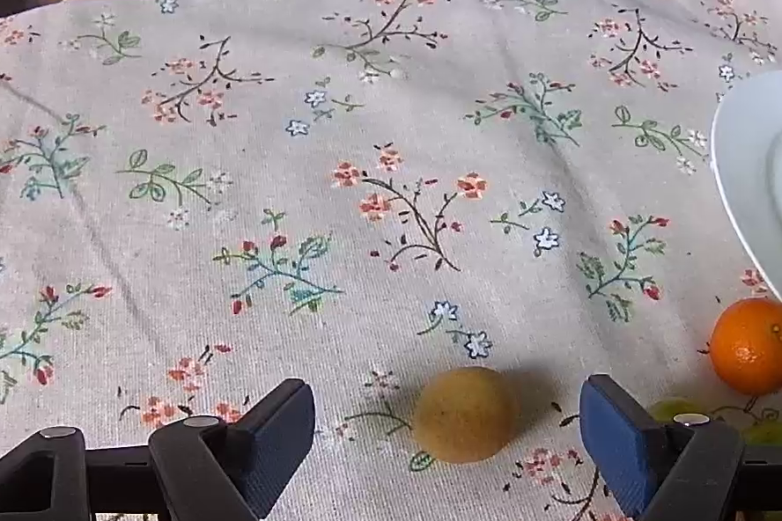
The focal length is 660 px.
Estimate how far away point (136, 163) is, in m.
0.23
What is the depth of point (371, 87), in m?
0.27
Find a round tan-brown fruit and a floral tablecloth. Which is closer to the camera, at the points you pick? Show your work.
Round tan-brown fruit: pixel (465, 414), depth: about 16.6 cm
Floral tablecloth: pixel (274, 187), depth: about 23.1 cm
Compare the depths: 16.6 < 23.1
Answer: round tan-brown fruit
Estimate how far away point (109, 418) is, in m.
0.17
